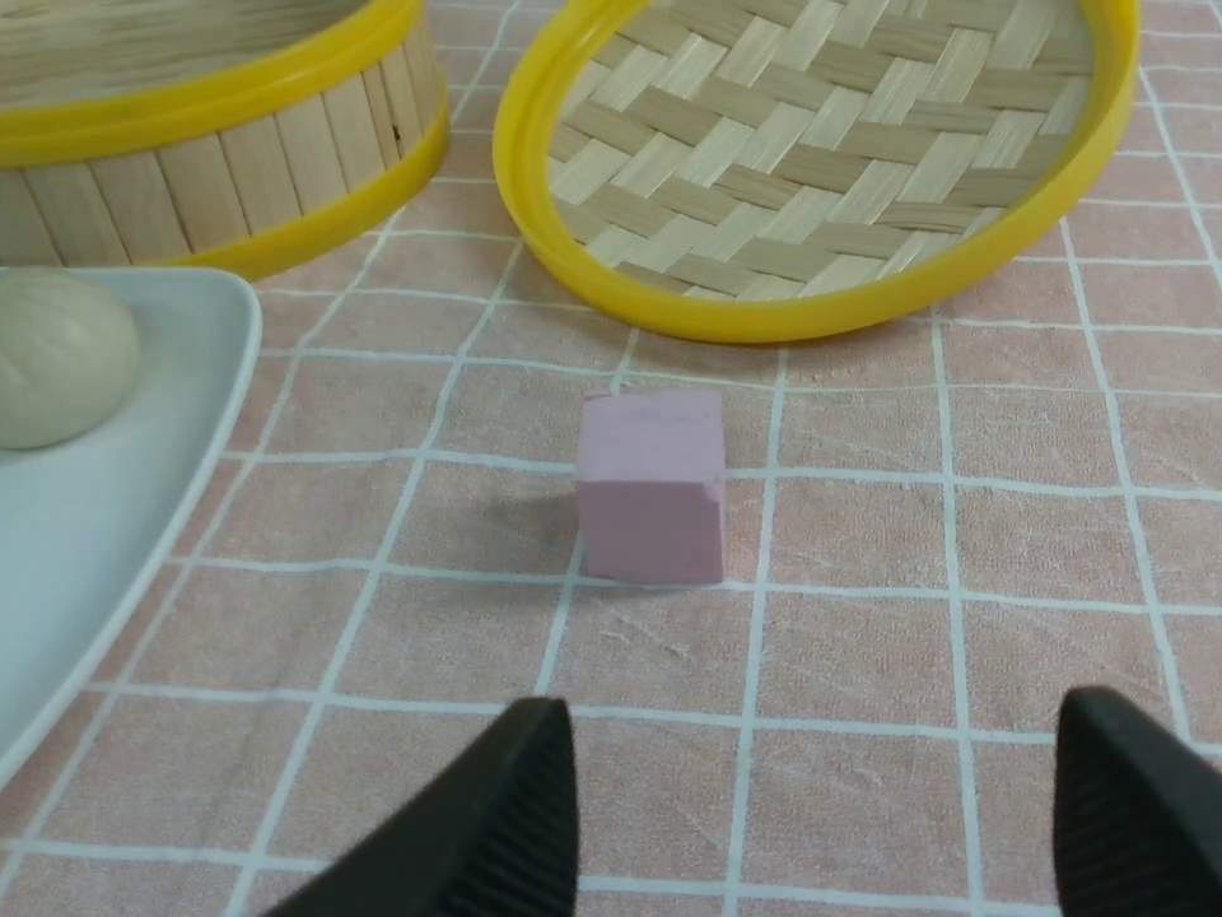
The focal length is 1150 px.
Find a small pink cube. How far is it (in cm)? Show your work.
Location: (648, 434)
Edges: (650, 391), (650, 582)
Size in pixels = 582 - 391 = 191 px
Actual size: about 4.7 cm
Distance = focal length * actual size / size in pixels = 1150 * 4.7 / 191 = 28.3 cm
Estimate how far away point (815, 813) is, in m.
0.241
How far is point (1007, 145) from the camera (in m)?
0.379
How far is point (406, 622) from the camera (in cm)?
27.9
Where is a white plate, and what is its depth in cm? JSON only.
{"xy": [55, 520], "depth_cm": 29.8}
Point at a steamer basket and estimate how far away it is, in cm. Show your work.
Location: (784, 163)
Edges: (495, 171), (1099, 171)
Size in pixels = 1099 - 495 = 604 px
Actual size: about 20.7 cm
Distance = focal length * actual size / size in pixels = 1150 * 20.7 / 604 = 39.4 cm
